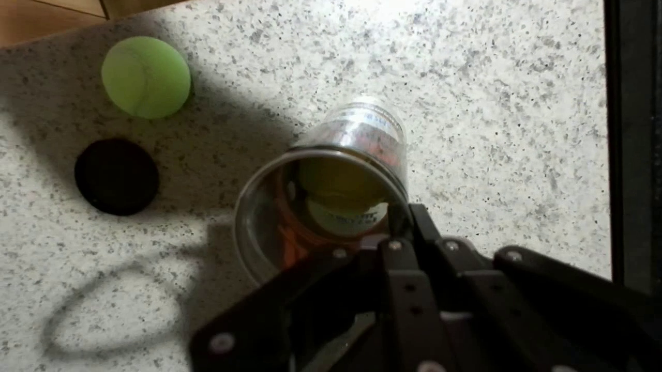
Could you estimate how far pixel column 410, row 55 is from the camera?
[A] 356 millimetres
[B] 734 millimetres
A
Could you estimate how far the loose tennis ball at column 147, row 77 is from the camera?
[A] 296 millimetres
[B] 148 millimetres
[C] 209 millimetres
A
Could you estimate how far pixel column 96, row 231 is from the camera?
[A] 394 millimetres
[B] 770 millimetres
A
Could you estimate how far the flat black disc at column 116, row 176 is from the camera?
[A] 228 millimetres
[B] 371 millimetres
B
